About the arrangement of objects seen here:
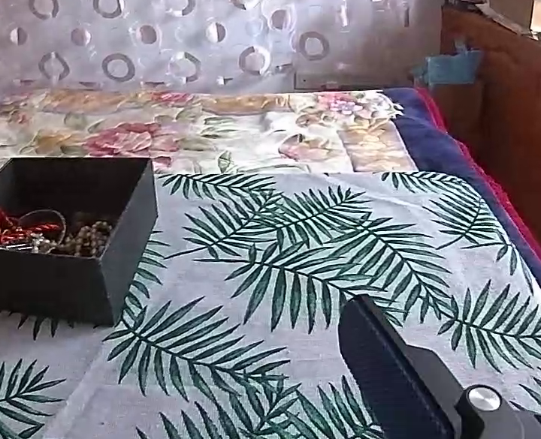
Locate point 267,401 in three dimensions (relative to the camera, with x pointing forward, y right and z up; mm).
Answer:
(237, 2, -98)

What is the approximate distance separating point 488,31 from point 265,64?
1044mm

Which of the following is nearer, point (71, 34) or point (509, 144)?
point (509, 144)

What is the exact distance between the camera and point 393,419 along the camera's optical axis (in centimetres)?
8.7

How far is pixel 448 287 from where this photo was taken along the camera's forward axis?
1.020 feet

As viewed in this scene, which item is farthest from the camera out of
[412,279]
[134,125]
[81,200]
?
[134,125]

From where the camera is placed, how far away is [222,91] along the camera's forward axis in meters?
2.146

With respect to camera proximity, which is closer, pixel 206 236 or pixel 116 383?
pixel 116 383

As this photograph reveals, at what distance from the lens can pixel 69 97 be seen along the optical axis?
1.371 meters

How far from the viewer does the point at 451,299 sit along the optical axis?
301mm

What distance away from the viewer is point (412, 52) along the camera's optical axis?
208.1 centimetres

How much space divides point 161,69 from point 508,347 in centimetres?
207.0

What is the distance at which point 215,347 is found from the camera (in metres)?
0.267

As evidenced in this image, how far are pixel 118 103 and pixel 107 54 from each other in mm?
784

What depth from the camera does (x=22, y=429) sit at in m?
0.204

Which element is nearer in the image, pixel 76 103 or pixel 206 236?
pixel 206 236

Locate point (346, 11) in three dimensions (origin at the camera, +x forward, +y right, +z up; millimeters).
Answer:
(1960, 390, 927)

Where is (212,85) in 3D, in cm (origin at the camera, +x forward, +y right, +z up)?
(212.6, -26.5, 63.4)

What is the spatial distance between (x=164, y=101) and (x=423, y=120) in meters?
0.802

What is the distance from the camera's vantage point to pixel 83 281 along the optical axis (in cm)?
25.2

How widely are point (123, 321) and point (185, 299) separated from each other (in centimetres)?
4.3

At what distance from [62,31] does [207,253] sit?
79.67 inches

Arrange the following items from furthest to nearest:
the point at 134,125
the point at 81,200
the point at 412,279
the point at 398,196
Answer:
the point at 134,125 > the point at 398,196 > the point at 81,200 > the point at 412,279
